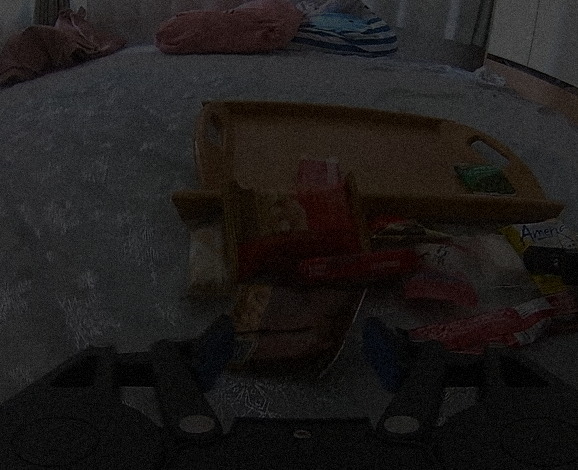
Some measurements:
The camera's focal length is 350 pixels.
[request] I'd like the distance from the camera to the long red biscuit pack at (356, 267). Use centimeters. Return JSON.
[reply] {"estimate_cm": 18.2}
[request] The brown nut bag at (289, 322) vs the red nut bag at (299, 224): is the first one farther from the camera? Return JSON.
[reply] {"estimate": false}
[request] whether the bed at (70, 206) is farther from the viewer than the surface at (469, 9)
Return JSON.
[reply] {"estimate": false}
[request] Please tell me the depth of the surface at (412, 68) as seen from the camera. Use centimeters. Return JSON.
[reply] {"estimate_cm": 111.0}
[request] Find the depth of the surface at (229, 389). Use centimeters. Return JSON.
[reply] {"estimate_cm": 14.3}
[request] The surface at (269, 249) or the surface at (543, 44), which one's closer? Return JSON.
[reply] {"estimate": "surface at (269, 249)"}
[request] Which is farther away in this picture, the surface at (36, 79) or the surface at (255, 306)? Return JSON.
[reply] {"estimate": "surface at (36, 79)"}
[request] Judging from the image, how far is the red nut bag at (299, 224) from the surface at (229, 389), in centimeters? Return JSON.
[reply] {"estimate_cm": 9.7}
